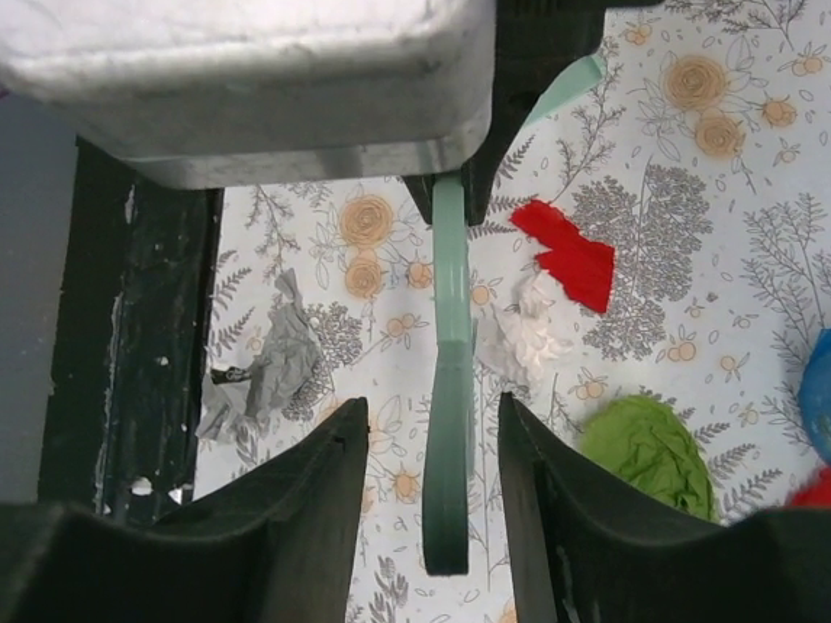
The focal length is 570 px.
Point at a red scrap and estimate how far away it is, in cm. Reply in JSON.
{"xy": [580, 262], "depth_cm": 36.5}
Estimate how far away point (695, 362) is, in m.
0.34
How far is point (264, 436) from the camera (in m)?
0.39
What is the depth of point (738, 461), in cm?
33.0
